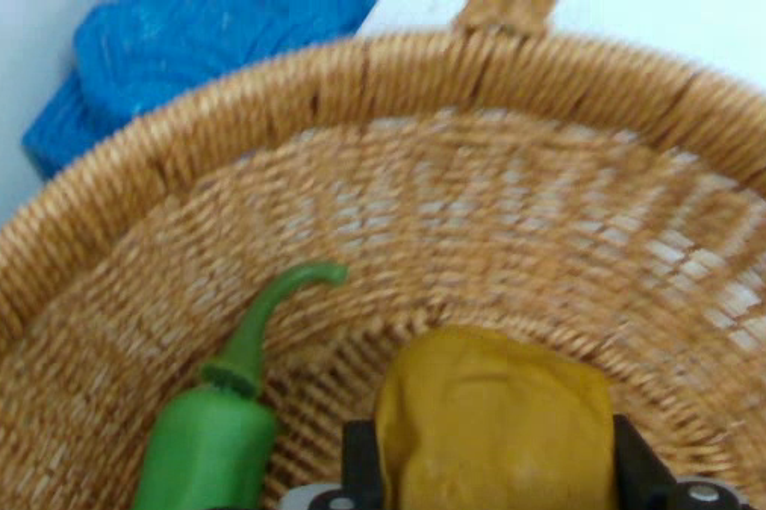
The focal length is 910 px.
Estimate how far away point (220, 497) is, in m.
0.223
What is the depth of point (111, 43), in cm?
40.1
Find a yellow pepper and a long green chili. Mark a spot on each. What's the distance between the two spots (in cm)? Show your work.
Yellow pepper: at (498, 454), depth ≈ 16.7 cm
Long green chili: at (200, 469), depth ≈ 22.4 cm
Gap in the image plane ≈ 6.4 cm
Depth gap = 22.4 − 16.7 = 5.7 cm
Straight-line distance = √(gap in the image plane² + depth gap²) = √(6.4² + 5.7²) = 8.6 cm
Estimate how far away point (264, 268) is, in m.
0.256
